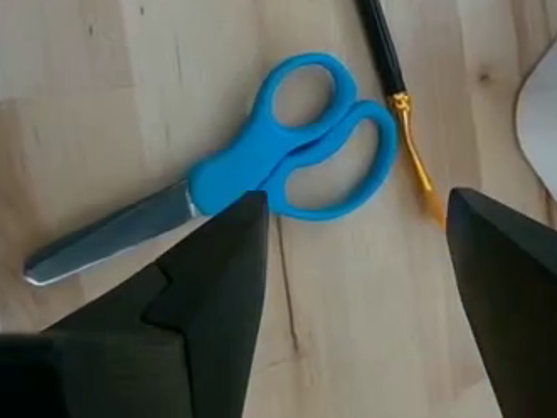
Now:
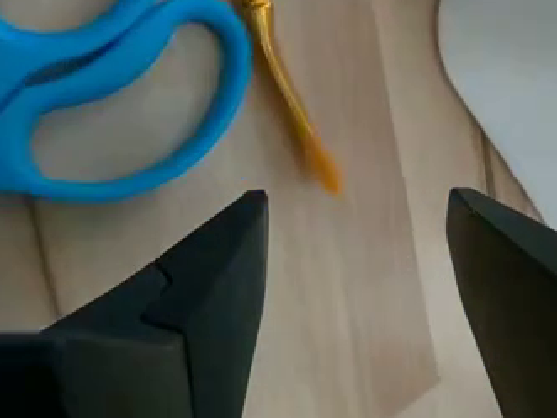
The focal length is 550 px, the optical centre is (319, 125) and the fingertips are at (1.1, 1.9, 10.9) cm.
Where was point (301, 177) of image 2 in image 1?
[420, 213]
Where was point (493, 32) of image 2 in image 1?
[555, 126]
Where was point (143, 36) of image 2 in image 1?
[341, 128]
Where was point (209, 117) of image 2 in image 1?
[371, 176]
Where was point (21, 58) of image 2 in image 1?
[286, 143]
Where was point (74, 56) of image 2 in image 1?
[310, 141]
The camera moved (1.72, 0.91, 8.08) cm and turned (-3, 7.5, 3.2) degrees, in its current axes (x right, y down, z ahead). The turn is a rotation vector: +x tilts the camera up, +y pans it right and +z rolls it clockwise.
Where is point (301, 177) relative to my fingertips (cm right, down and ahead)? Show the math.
In image 1: (420, 213)
Lens distortion: small
With the camera's turn undone = (420, 213) rotated by (3, -7.5, -3.2) degrees = (350, 179)
Disparity in x = 350 − 301 = 49 px
Pixels from centre = 350 − 319 = 31 px
Depth = (focal length × move right − pixels from centre × move ahead) ÷ disparity = (550 × 1.72 − 31 × 8.08) ÷ 49 = (946 − 250.48) ÷ 49 = 695.52 ÷ 49 = 14.2 cm
Right of the camera = (x − centre x) × depth ÷ focal length = (301 − 319) × 14.2 ÷ 550 = -0.5 cm
Down from the camera = (y − centre y) × depth ÷ focal length = (177 − 125) × 14.2 ÷ 550 = 1.3 cm
From the fingertips = (right, down, depth) − fingertips = (-0.5, 1.3, 14.2) − (1.1, 1.9, 10.9) = (-1.6, -0.6, 3.3) cm
Between the fingers? no
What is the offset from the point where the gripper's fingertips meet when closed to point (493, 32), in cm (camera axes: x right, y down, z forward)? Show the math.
In image 1: (555, 126)
Lens distortion: small
With the camera's turn undone = (555, 126) rotated by (3, -7.5, -3.2) degrees = (473, 87)
Disparity in y = 87 − 32 = 55 px
Pixels from centre = 87 − 125 = -38 px
Depth = (focal length × move down − pixels from centre × move ahead) ÷ disparity = (550 × 0.91 − (-38) × 8.08) ÷ 55 = (500.5 − (-307.04)) ÷ 55 = 807.54 ÷ 55 = 14.7 cm
Right of the camera = (x − centre x) × depth ÷ focal length = (493 − 319) × 14.7 ÷ 550 = 4.7 cm
Down from the camera = (y − centre y) × depth ÷ focal length = (32 − 125) × 14.7 ÷ 550 = -2.5 cm
From the fingertips = (right, down, depth) − fingertips = (4.7, -2.5, 14.7) − (1.1, 1.9, 10.9) = (3.6, -4.4, 3.8) cm
Between the fingers? no
